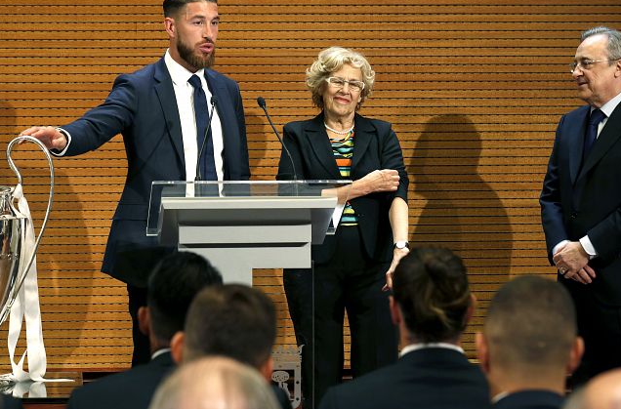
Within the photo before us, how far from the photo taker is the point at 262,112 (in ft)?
36.5

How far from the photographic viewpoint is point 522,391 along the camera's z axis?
403cm

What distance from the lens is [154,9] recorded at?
10993 millimetres

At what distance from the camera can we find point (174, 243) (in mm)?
7194

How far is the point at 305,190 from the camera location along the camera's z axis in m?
6.62

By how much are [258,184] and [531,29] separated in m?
5.01

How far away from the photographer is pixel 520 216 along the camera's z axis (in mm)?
11338

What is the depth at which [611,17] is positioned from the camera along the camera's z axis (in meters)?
11.3

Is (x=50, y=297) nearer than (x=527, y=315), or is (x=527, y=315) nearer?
(x=527, y=315)

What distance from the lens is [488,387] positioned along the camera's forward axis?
495 centimetres

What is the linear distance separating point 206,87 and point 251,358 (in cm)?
453

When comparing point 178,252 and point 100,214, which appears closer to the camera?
point 178,252

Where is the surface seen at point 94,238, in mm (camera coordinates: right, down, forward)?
(-1138, 180, 11025)

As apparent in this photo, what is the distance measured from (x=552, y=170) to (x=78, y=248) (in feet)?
9.53

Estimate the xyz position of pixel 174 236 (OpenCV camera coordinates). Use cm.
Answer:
(-45, 11, 700)

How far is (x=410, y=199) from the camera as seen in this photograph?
11.2 m

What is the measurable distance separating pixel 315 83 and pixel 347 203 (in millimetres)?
758

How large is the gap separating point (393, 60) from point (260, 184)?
476 cm

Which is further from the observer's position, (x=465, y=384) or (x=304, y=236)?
(x=304, y=236)

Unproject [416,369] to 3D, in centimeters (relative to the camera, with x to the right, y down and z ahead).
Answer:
(25, 39, 495)

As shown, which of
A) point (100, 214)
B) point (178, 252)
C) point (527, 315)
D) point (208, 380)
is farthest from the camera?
point (100, 214)

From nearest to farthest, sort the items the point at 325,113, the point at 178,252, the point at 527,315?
the point at 527,315 → the point at 178,252 → the point at 325,113

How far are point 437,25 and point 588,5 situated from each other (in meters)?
0.82
